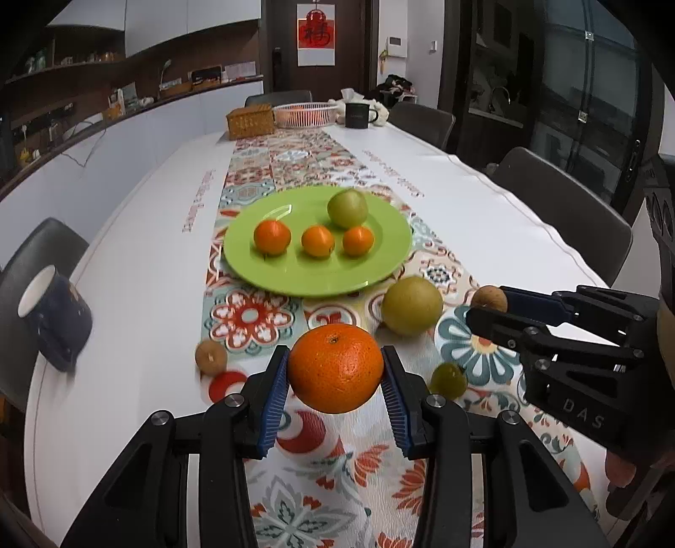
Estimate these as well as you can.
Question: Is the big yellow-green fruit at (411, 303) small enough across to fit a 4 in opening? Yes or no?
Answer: yes

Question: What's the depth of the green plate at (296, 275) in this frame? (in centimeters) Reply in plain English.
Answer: From the lens, the green plate at (296, 275) is about 25.4 cm away.

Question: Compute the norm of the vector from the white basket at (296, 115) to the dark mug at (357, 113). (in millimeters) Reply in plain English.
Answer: A straight line from the white basket at (296, 115) to the dark mug at (357, 113) would be 213 mm long.

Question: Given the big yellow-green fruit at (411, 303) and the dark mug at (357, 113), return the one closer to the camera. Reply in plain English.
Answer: Measured from the camera, the closer of the big yellow-green fruit at (411, 303) and the dark mug at (357, 113) is the big yellow-green fruit.

